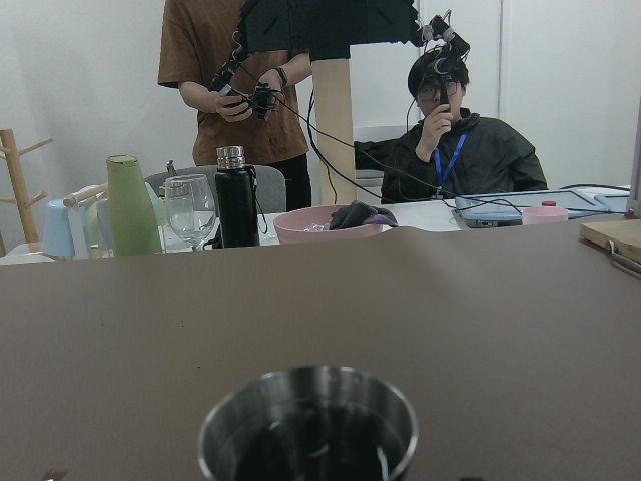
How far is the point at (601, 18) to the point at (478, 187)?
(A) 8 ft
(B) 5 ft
B
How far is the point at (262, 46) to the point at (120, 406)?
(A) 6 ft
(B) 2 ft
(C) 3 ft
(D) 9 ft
C
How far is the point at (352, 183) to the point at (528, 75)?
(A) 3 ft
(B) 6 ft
B
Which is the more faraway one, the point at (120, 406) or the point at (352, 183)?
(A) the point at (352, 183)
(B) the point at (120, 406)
A
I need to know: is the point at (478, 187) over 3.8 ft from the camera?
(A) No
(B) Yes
B
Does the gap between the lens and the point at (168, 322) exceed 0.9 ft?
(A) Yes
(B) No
A
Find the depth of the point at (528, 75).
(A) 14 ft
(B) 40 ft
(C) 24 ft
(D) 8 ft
D
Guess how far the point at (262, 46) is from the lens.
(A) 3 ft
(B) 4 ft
B
